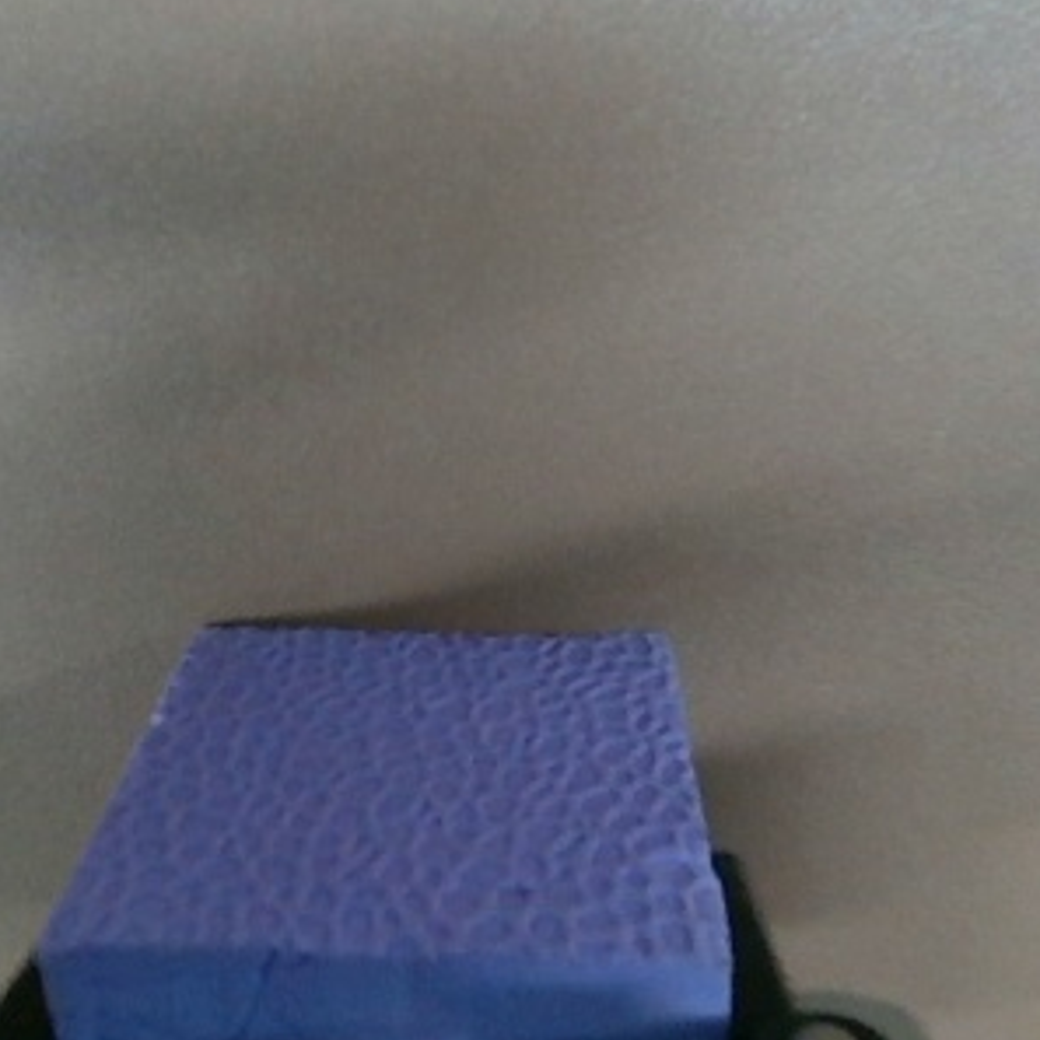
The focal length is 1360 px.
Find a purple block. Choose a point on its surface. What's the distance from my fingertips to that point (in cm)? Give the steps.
Where the fingertips would meet: at (416, 905), depth ≈ 16.4 cm
Purple block: at (383, 950), depth ≈ 11.2 cm
Forward = object depth - fingertip depth = 11.2 - 16.4 = -5.2 cm
Right of the fingertips ≈ 0.1 cm
Down from the fingertips ≈ -1.5 cm
Distance = √(forward² + right² + down²) = √((-5.2)² + 0.1² + (-1.5)²) = 5.4 cm
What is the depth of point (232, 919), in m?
0.115
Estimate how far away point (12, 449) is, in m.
0.156
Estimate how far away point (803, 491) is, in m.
0.153
